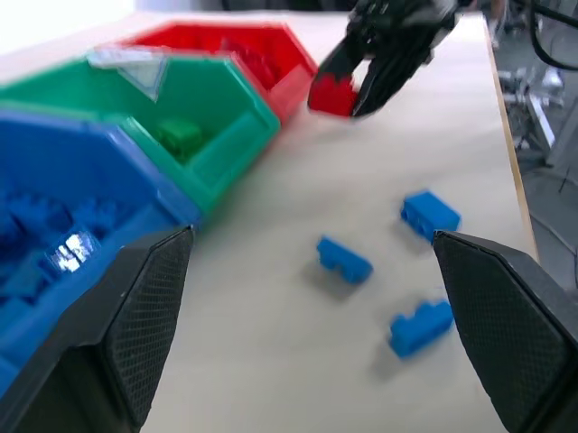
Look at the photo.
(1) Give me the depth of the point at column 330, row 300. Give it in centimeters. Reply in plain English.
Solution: Looking through the camera, the point at column 330, row 300 is about 18.8 centimeters away.
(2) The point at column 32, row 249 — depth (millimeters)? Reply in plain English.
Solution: In this image, the depth of the point at column 32, row 249 is roughly 227 millimeters.
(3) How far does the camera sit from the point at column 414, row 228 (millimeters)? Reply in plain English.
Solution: Seen from the camera, the point at column 414, row 228 lies at a depth of 229 millimeters.
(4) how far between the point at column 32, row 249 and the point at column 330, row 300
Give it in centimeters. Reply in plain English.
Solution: Taking depth into account, the point at column 32, row 249 and the point at column 330, row 300 are 19.3 centimeters apart.
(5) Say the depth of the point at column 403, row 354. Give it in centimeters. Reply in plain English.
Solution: From where the picture was taken, the point at column 403, row 354 is about 15.8 centimeters away.
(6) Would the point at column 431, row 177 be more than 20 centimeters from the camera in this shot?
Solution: Yep.
